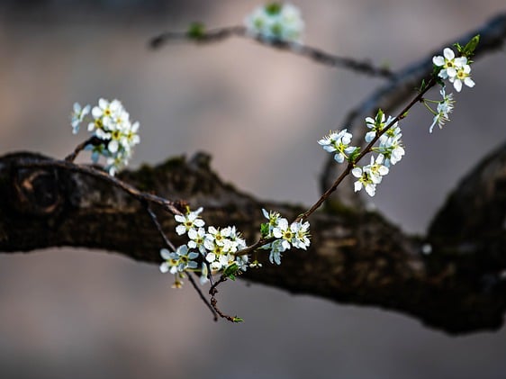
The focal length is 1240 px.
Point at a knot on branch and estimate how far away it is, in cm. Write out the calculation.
Location: (37, 192)
Opposite edges: (13, 175), (59, 208)
Size in the image = sqrt((59 - 13)^2 + (208 - 175)^2) = 57 px
True size: about 4.4 cm
Distance = focal length * true size / size in the image = 1240 * 4.4 / 57 = 95.7 cm
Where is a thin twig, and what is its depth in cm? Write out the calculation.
Location: (104, 177)
Opposite edges: (20, 161), (180, 212)
Size in the image = sqrt((180 - 20)^2 + (212 - 161)^2) = 168 px
True size: about 12.4 cm
Distance = focal length * true size / size in the image = 1240 * 12.4 / 168 = 91.5 cm
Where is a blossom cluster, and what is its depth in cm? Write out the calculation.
Location: (453, 76)
Opposite edges: (431, 132), (476, 35)
Size in the image = sqrt((476 - 431)^2 + (132 - 35)^2) = 107 px
True size: about 6.8 cm
Distance = focal length * true size / size in the image = 1240 * 6.8 / 107 = 78.8 cm
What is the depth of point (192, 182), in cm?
105.0
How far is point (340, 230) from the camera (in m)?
1.103
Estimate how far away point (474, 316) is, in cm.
121.1
